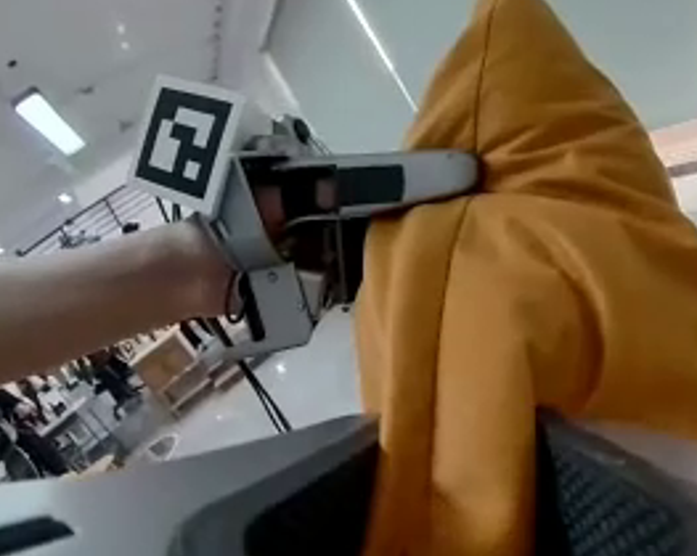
Out of pixel (375, 170) and pixel (414, 93), closest to the camera is pixel (375, 170).
From the viewpoint of this photo, pixel (327, 266) is 24.5 centimetres away.
From the viewpoint of this photo, pixel (356, 22) is 204.4 centimetres away.
